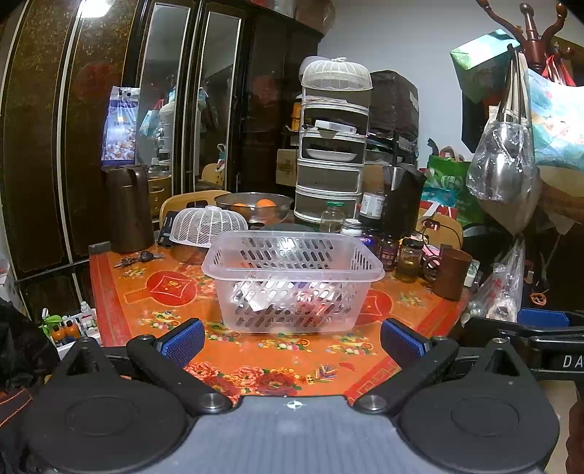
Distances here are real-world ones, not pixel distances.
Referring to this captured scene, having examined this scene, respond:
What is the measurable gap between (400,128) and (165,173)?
3.957ft

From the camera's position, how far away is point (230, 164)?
1.460 meters

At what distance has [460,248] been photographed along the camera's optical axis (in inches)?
38.68

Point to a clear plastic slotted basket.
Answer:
[292,281]

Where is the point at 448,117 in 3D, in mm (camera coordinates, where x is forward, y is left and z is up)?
(1178, -870, 783)

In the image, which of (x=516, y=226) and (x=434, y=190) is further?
(x=434, y=190)

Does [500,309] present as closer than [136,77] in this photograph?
Yes

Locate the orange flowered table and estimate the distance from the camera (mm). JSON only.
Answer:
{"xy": [153, 310], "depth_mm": 484}

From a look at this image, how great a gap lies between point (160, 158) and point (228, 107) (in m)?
0.480

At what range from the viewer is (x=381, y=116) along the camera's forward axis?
45.84 inches

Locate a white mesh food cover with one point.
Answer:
(208, 226)

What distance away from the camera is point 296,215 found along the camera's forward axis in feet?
3.225

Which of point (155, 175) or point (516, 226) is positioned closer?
point (516, 226)

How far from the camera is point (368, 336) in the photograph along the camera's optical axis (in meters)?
0.467

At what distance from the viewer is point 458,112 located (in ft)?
3.684

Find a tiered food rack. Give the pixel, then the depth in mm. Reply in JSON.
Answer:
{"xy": [332, 146], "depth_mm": 831}

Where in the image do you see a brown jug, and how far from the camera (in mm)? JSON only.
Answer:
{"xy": [128, 208], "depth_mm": 686}

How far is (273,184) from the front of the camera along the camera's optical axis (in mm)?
1715

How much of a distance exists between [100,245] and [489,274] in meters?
1.384

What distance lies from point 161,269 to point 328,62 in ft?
2.715

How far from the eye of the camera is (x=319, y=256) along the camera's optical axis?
578mm

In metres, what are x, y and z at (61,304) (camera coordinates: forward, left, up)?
(0.959, 1.129, -0.226)
